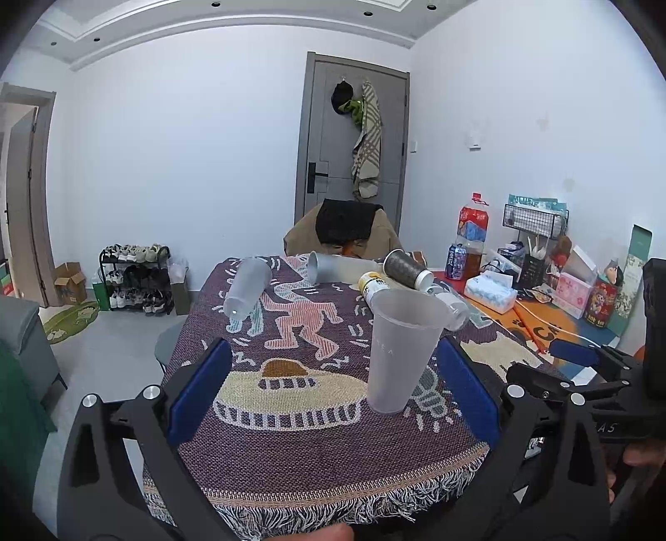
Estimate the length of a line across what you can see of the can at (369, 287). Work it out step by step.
Actual span ~ 5.8 cm
Edge pixels: (362, 293), (382, 278)
Span in the image = sqrt((382 - 362)**2 + (293 - 278)**2) = 25 px
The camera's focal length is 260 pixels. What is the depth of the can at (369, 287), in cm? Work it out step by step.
Distance from the camera = focal length * actual span / span in the image = 260 * 5.8 / 25 = 60.3 cm
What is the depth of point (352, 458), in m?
0.226
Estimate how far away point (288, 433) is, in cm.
25.6
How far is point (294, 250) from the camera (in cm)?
133.1
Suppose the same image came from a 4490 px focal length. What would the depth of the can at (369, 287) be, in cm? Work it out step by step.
Distance from the camera = focal length * actual span / span in the image = 4490 * 5.8 / 25 = 1041.7 cm
